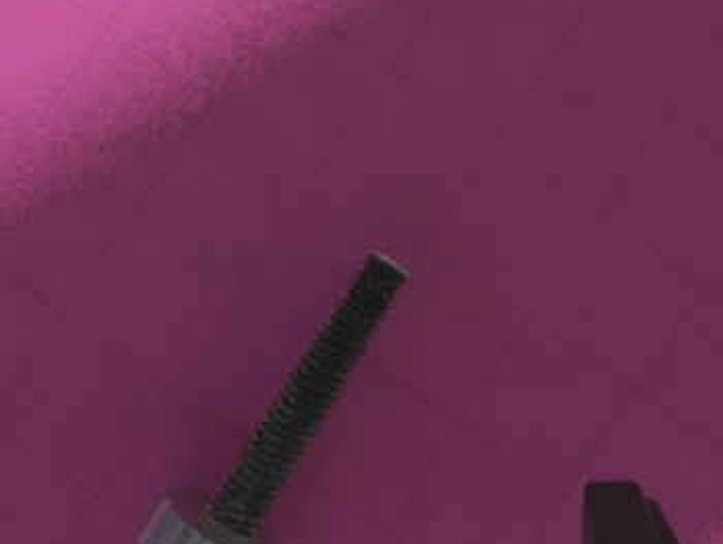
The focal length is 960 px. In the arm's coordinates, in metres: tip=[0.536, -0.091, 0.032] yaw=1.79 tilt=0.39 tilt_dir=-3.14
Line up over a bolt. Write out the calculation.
Bolt: pixel (226, 530)
Going straight down, the gripper lands at: (192, 435)
Offset right in the image ≈ 0.006 m
Offset up in the image ≈ -0.010 m
Image right, in the arm's axes = (cos(yaw), sin(yaw)) = (cos(1.79), sin(1.79)) = (-0.217, 0.976)
Image up, in the arm's axes = (-sin(yaw), cos(yaw)) = (-0.976, -0.217)
Move = offset right × image right + offset up × image up = 0.006 × (-0.217, 0.976) + (-0.010) × (-0.976, -0.217) = (0.008, 0.008) m
New position = tip + move = (0.536, -0.091) + (0.008, 0.008) = (0.544, -0.083) m
Distance to move = √(0.008² + 0.008²) = 0.011 m
Already lined up (within 0.02 m)? 0.011 < 0.02, so yes
